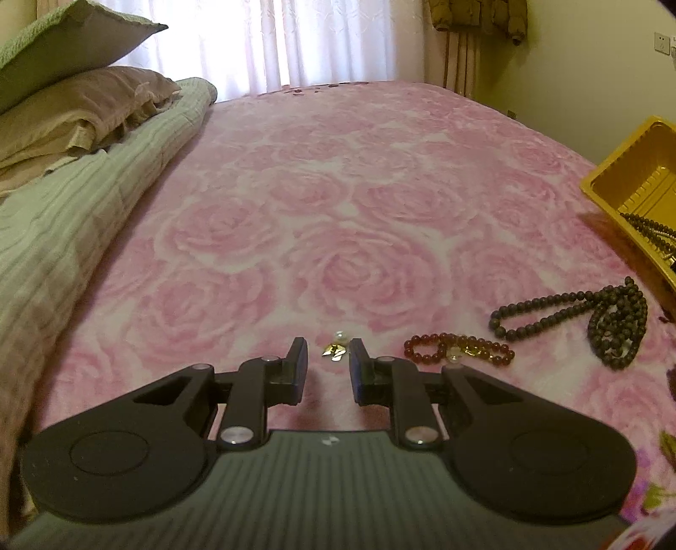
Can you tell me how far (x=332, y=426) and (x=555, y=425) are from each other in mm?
120

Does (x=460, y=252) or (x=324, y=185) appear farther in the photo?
(x=324, y=185)

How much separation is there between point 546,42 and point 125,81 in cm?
192.1

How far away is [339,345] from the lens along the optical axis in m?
0.192

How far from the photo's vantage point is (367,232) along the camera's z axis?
29.2 centimetres

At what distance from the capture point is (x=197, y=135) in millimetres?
682

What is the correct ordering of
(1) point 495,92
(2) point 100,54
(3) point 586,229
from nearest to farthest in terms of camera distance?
(3) point 586,229, (2) point 100,54, (1) point 495,92

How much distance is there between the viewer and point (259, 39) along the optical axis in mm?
1340

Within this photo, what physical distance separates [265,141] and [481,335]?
0.536m

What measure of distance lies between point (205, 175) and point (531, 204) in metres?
0.459

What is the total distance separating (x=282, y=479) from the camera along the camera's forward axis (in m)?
0.047

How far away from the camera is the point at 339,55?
1.477 meters

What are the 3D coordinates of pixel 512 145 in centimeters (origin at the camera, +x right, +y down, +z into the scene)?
(35.0, -23.4, 49.8)

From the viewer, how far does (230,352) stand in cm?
19.1

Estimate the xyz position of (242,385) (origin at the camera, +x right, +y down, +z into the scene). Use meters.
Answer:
(-0.025, 0.033, 0.082)

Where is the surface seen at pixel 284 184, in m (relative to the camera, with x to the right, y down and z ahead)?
(-0.059, -0.107, 0.393)

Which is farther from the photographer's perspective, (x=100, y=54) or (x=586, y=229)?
(x=100, y=54)

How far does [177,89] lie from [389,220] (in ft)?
2.385

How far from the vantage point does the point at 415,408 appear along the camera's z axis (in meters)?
0.070

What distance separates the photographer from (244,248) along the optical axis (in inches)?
11.07

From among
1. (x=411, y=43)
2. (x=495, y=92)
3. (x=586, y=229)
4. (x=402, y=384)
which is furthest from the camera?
(x=495, y=92)

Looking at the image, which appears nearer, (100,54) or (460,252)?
(460,252)

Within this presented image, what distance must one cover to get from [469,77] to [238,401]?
7.060 feet
